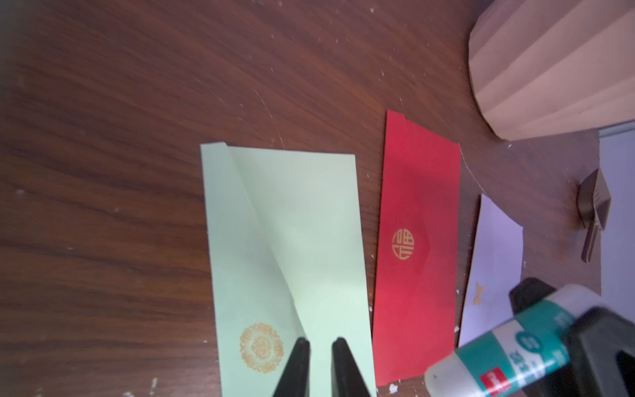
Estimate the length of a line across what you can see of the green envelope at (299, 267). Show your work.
Actual span ≈ 11.1 cm
Edges: (212, 275), (364, 262)
Span in pixels = √((364 - 212)² + (275 - 262)²) = 153 px
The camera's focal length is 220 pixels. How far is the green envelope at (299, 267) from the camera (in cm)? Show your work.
Distance = focal length · actual span / span in pixels = 220 · 11.1 / 153 = 16.0 cm
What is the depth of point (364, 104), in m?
0.19
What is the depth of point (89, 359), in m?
0.10
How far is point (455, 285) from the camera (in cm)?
23.8
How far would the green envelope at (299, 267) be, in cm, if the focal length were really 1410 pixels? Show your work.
Distance = focal length · actual span / span in pixels = 1410 · 11.1 / 153 = 102.3 cm
